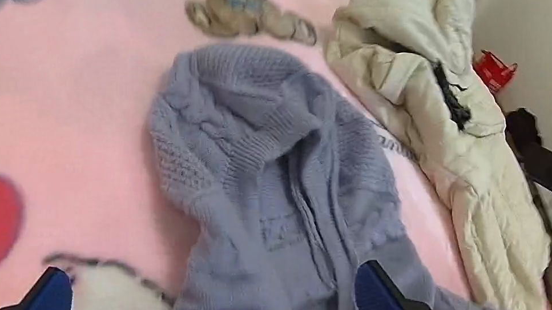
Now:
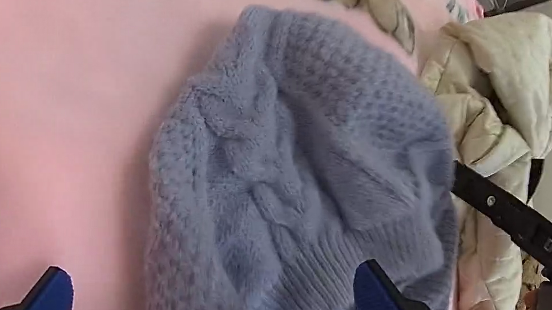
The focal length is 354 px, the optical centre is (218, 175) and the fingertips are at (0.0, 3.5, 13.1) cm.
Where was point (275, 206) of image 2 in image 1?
[213, 129]
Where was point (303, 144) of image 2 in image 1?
[218, 100]
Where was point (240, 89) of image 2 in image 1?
[181, 86]
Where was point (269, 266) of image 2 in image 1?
[221, 158]
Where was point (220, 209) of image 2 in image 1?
[187, 139]
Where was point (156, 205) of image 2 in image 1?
[157, 145]
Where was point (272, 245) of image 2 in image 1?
[218, 147]
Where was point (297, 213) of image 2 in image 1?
[224, 129]
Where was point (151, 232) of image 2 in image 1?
[158, 155]
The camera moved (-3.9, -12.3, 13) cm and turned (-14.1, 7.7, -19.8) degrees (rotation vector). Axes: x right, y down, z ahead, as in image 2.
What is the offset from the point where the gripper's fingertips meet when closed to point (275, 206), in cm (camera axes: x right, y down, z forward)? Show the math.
Match in image 1: (213, 129)
Lens distortion: small
With the camera's turn undone = (213, 129) rotated by (14.1, -7.7, 19.8) degrees = (197, 29)
Parallax in y = 29 - 206 = -177 px
Pixels from centre = 29 - 175 = -146 px
Depth = (focal length * move down - pixels from centre * move ahead) / parallax = (354 * (-12.3) - (-146) * 13) / (-177) = (-4354.2 - (-1898)) / (-177) = -2456.2 / (-177) = 13.9 cm
Right of the camera = (x - centre x) * depth / focal length = (275 - 218) * 13.9 / 354 = 2.2 cm
Down from the camera = (y - centre y) * depth / focal length = (206 - 175) * 13.9 / 354 = 1.2 cm
From the fingertips = (right, down, depth) - fingertips = (2.2, 1.2, 13.9) - (0.0, 3.5, 13.1) = (2.2, -2.3, 0.8) cm
Between the fingers? no
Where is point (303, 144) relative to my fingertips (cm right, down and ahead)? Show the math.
Match in image 1: (218, 100)
Lens distortion: small
With the camera's turn undone = (218, 100) rotated by (14.1, -7.7, 19.8) degrees = (213, -1)
Parallax in y = -1 - 144 = -145 px
Pixels from centre = -1 - 175 = -176 px
Depth = (focal length * move down - pixels from centre * move ahead) / parallax = (354 * (-12.3) - (-176) * 13) / (-145) = (-4354.2 - (-2288)) / (-145) = -2066.2 / (-145) = 14.2 cm
Right of the camera = (x - centre x) * depth / focal length = (303 - 218) * 14.2 / 354 = 3.4 cm
Down from the camera = (y - centre y) * depth / focal length = (144 - 175) * 14.2 / 354 = -1.2 cm
From the fingertips = (right, down, depth) - fingertips = (3.4, -1.2, 14.2) - (0.0, 3.5, 13.1) = (3.4, -4.7, 1.1) cm
Between the fingers? no
